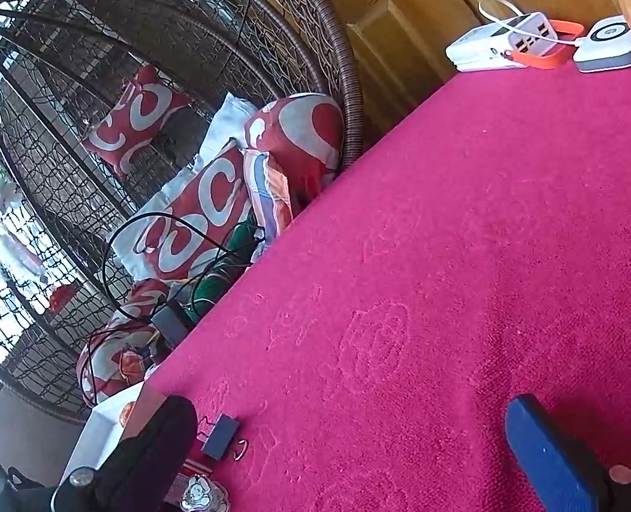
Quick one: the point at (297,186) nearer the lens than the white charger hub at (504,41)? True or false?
false
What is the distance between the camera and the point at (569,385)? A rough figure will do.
0.10 m
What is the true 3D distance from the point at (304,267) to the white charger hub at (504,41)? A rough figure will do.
0.30 m
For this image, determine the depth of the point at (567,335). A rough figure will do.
0.11 m
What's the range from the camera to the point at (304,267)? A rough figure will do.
0.34 m
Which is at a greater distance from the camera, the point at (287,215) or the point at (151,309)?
the point at (151,309)
